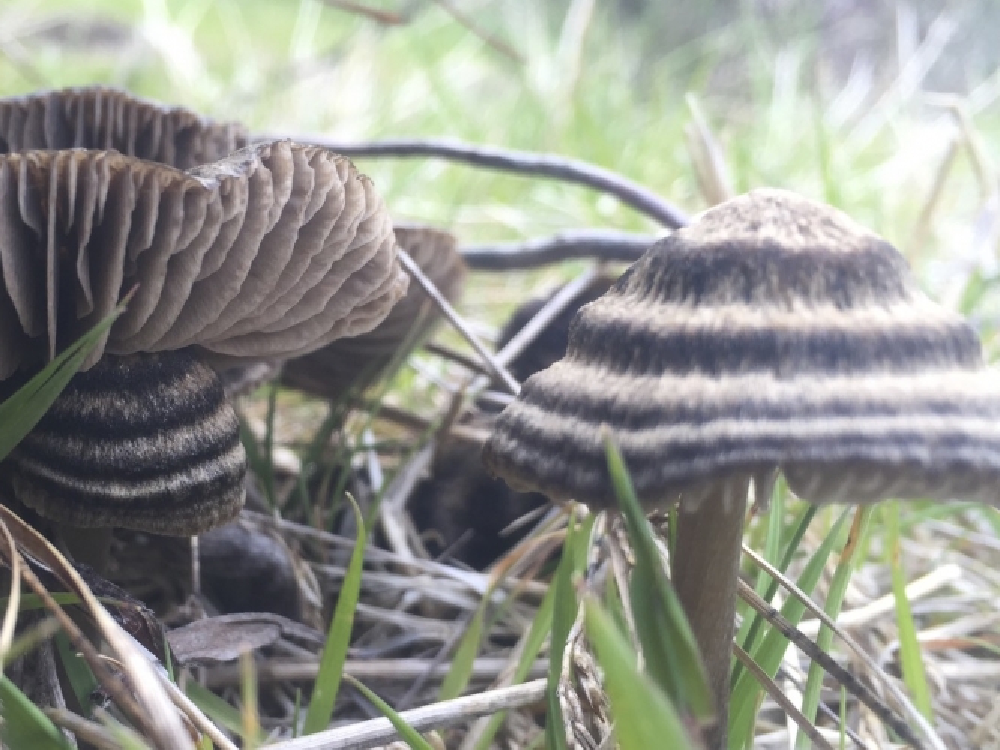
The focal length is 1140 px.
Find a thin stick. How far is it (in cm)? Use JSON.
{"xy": [517, 167], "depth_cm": 9.4}
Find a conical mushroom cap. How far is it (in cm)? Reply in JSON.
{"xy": [53, 275], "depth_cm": 5.7}
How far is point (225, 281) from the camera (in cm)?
5.9
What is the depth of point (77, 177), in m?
0.06
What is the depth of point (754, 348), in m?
0.05
